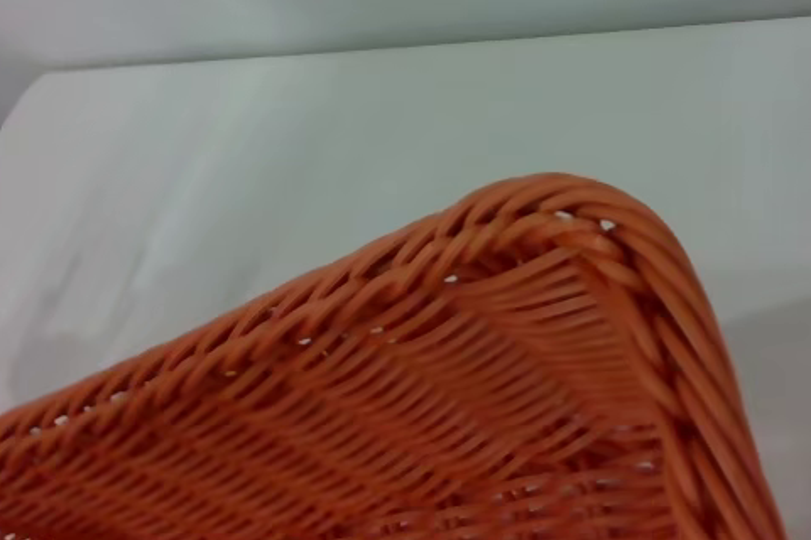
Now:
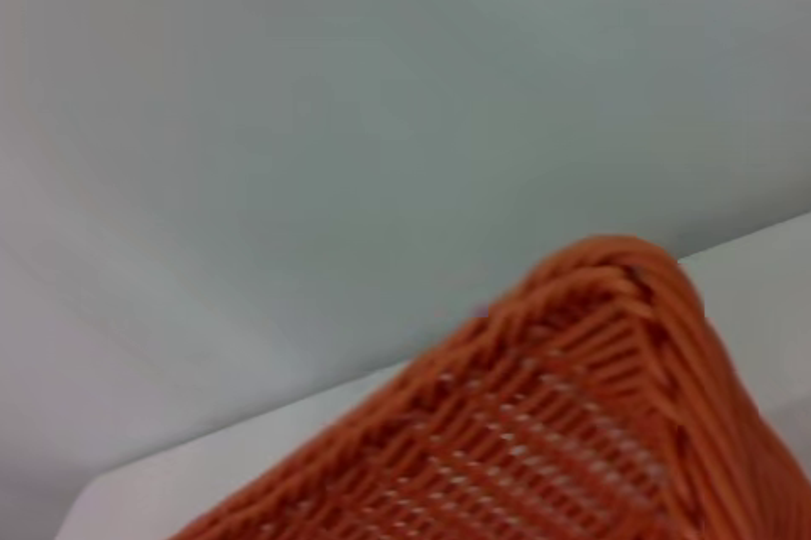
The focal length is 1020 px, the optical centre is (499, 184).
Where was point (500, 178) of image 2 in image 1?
out of view
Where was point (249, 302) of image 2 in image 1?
out of view
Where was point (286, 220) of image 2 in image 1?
out of view
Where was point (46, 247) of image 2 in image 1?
out of view
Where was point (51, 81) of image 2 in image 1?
out of view
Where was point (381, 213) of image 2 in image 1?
out of view
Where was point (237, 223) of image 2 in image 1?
out of view
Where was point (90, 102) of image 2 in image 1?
out of view
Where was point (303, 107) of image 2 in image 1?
out of view
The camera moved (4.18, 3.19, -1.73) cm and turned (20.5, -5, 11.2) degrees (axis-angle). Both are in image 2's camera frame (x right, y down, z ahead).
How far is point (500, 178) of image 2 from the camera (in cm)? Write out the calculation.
Match in image 1: out of view, so can't triangulate
Estimated depth ≈ 43.4 cm
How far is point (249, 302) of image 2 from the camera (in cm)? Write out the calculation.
Match in image 1: out of view, so can't triangulate
Estimated depth ≈ 51.9 cm
